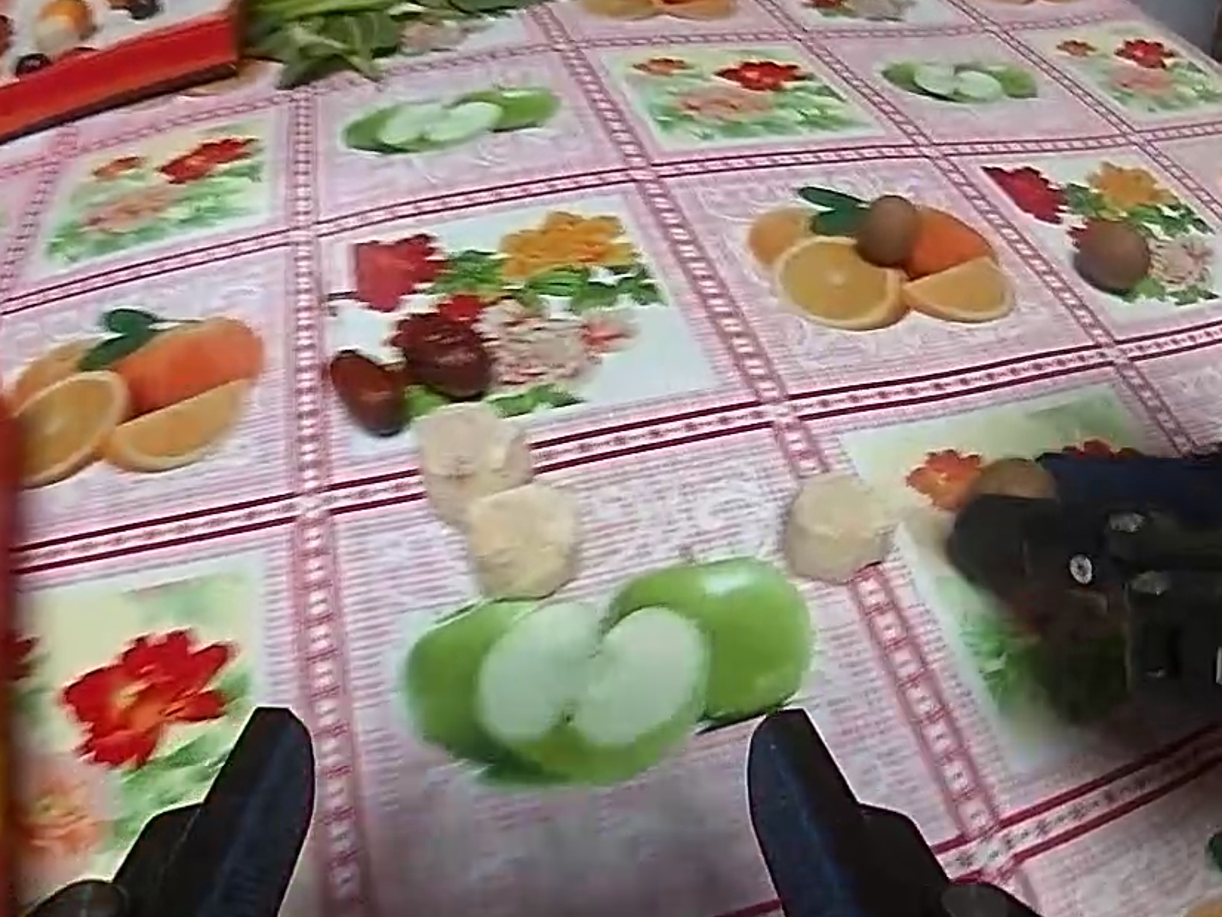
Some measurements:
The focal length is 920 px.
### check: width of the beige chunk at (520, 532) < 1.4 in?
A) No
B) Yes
B

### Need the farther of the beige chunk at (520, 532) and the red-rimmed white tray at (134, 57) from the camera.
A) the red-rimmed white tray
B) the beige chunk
A

